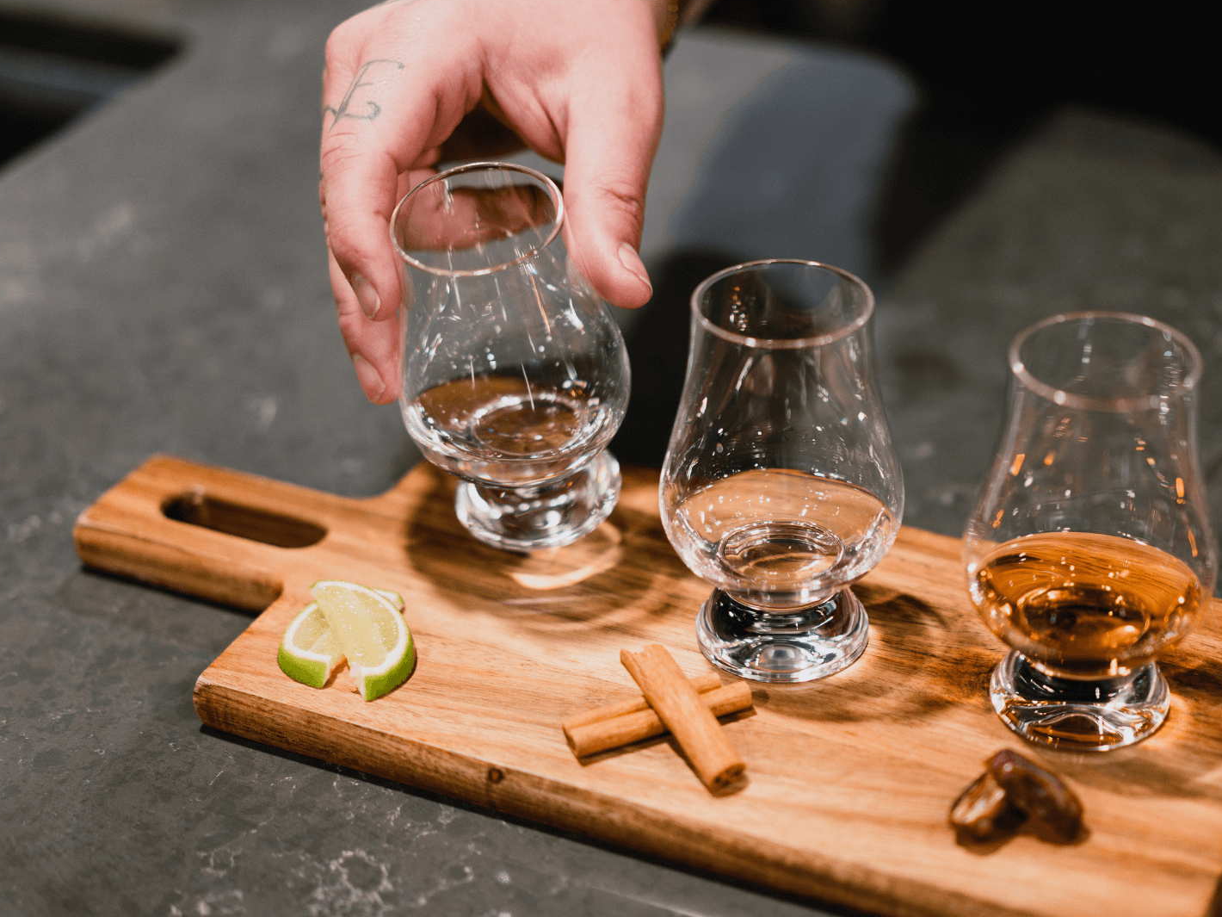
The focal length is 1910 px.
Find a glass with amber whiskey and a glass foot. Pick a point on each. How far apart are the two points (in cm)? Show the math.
Glass with amber whiskey: at (1091, 530), depth ~ 51.9 cm
Glass foot: at (1077, 705), depth ~ 51.0 cm
Gap in the image plane ~ 4.7 cm
Depth gap = 51.9 - 51.0 = 0.9 cm
Total distance = sqrt(gap in the image plane**2 + depth gap**2) = sqrt(4.7**2 + 0.9**2) = 4.8 cm
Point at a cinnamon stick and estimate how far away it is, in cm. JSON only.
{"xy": [643, 719], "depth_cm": 50.9}
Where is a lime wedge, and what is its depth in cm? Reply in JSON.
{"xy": [367, 635], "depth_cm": 54.1}
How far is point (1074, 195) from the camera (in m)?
0.809
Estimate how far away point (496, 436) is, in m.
0.581
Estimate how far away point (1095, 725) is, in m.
0.506
